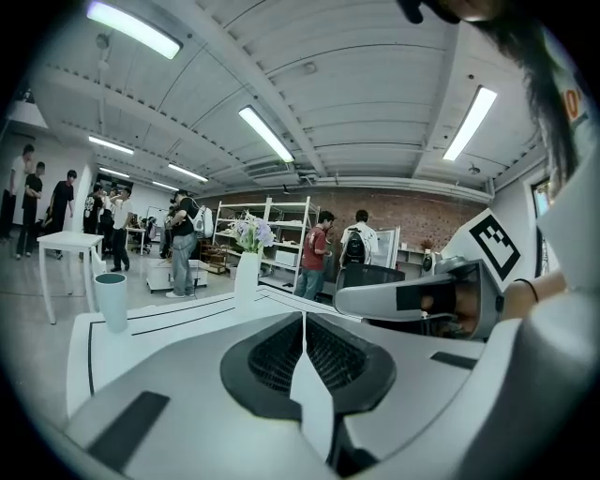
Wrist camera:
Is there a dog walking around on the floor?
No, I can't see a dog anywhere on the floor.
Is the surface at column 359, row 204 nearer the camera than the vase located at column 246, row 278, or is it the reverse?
the vase located at column 246, row 278
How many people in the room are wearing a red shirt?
Just one
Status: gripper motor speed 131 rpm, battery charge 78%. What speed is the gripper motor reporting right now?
131 rpm
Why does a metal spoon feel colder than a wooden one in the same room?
Metal conducts heat away from your hand faster than wood does, so it feels colder.
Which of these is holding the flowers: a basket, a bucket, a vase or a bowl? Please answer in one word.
Vase
